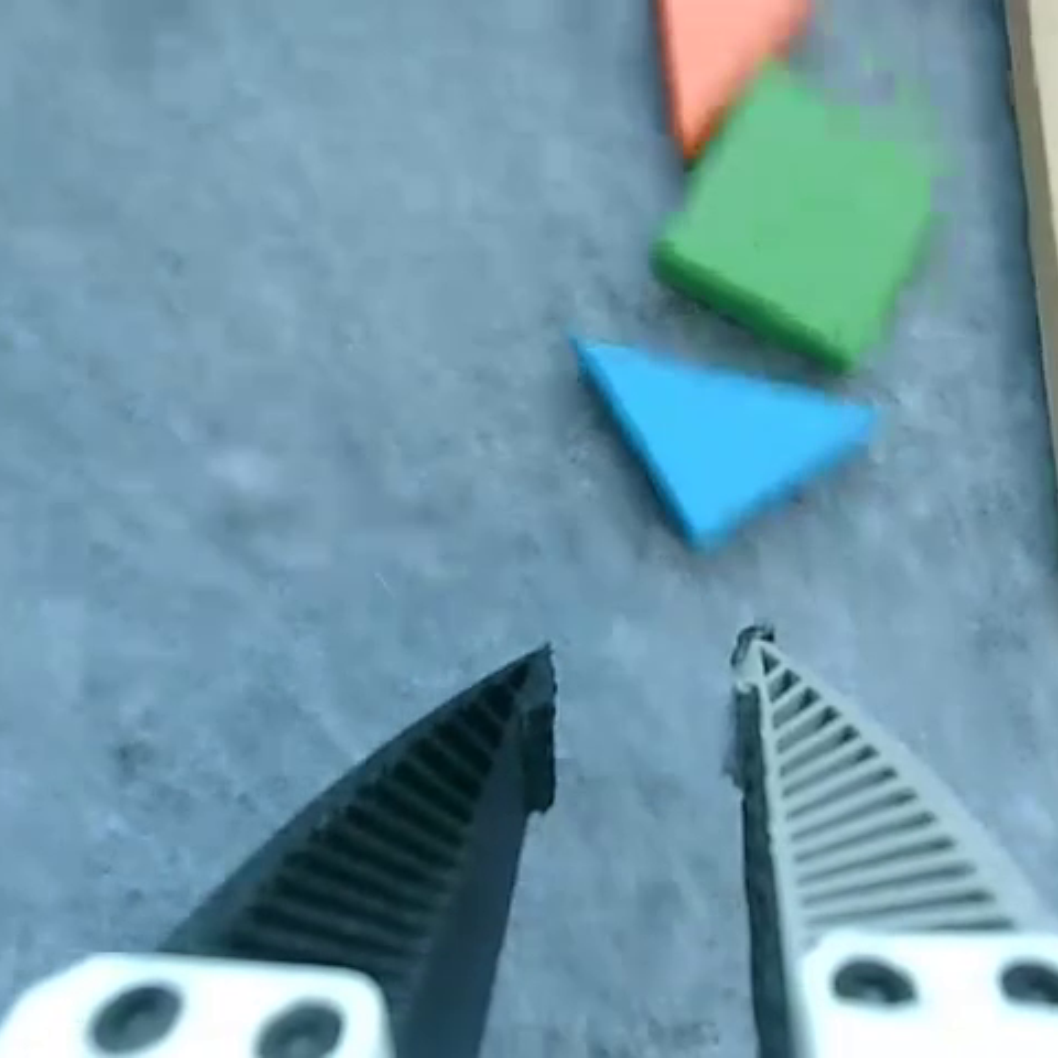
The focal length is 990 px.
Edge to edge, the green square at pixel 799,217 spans 3.5 cm.
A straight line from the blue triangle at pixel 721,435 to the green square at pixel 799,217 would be 3.4 cm long.
